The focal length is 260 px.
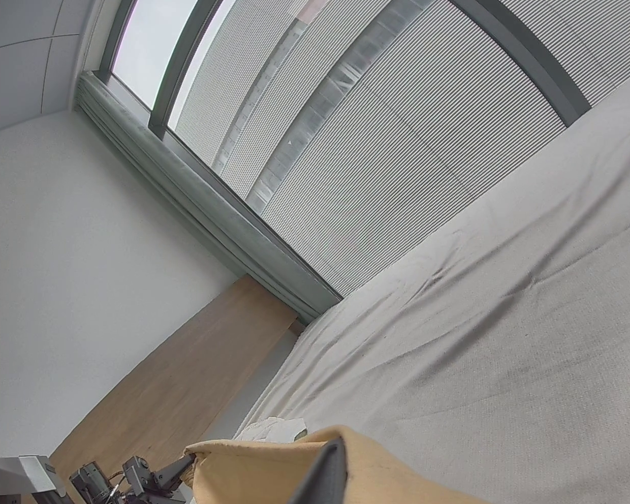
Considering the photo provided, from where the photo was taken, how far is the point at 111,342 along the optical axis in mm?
950

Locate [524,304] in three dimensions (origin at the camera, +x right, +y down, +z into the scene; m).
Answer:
(0.270, 0.058, 0.271)

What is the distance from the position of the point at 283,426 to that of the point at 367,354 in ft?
0.831

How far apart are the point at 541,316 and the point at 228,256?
1.473 meters

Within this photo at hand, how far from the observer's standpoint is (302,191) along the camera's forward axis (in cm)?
131.8

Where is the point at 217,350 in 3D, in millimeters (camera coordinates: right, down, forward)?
(-463, 436, 1135)

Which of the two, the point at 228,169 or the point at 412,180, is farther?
the point at 228,169

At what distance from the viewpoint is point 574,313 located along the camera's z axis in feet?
0.626

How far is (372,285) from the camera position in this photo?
104.4 centimetres

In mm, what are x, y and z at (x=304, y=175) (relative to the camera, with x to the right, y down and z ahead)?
(-54, -370, 1285)

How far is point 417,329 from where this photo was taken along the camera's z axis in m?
0.456

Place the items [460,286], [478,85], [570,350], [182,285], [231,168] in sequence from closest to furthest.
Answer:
[570,350]
[460,286]
[478,85]
[182,285]
[231,168]

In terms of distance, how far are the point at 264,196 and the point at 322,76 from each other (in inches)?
25.84

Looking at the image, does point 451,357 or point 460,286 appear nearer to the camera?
point 451,357

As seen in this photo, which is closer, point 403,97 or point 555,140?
point 555,140

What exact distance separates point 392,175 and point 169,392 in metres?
1.285

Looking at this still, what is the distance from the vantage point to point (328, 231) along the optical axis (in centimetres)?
133.3

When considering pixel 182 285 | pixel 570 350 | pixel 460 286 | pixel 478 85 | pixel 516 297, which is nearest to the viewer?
pixel 570 350

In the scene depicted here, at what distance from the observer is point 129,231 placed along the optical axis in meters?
1.344

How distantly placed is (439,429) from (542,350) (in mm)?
145

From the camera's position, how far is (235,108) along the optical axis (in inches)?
51.99

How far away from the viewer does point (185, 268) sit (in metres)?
1.415

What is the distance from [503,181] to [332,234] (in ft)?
2.647
